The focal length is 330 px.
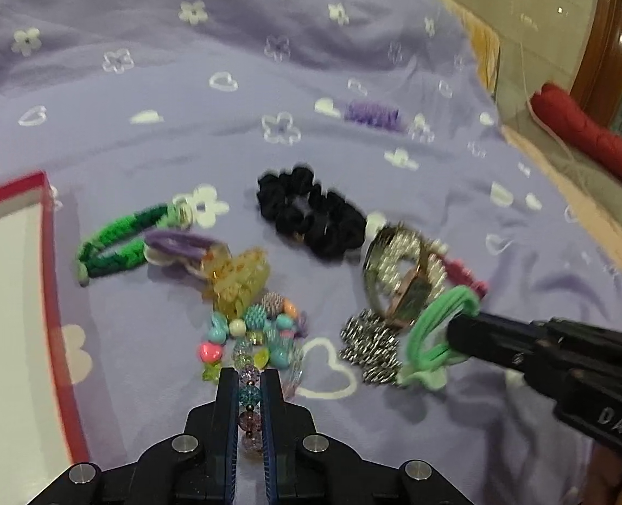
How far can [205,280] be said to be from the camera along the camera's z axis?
0.18 m

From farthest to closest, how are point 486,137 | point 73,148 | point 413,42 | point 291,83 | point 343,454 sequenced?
1. point 486,137
2. point 413,42
3. point 291,83
4. point 73,148
5. point 343,454

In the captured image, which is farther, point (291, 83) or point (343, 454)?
point (291, 83)

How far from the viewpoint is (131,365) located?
0.14m

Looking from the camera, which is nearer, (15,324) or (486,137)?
(15,324)

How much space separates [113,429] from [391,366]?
0.15 m

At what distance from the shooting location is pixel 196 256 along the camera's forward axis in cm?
18.0

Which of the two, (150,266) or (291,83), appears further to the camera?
(291,83)

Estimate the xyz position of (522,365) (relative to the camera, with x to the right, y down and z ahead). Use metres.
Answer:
(0.096, 0.044, 0.120)

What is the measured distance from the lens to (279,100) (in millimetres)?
410

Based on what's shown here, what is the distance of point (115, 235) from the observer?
199mm

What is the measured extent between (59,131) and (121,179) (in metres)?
0.12

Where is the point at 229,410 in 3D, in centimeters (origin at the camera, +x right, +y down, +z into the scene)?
(-2.3, 4.7, 8.9)

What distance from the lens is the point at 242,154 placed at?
0.972 feet

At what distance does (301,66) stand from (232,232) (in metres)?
0.39

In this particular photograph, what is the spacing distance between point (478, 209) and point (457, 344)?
26.1cm

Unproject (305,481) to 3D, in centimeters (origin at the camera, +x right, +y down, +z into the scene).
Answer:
(0.1, 5.3, 6.6)

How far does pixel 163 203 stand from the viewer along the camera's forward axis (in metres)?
0.23

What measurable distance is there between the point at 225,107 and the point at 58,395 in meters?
0.34

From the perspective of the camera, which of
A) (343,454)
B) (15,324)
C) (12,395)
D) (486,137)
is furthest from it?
(486,137)

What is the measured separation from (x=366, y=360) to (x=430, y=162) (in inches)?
11.68

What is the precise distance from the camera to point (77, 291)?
0.17 m

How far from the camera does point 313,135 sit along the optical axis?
35.4 centimetres
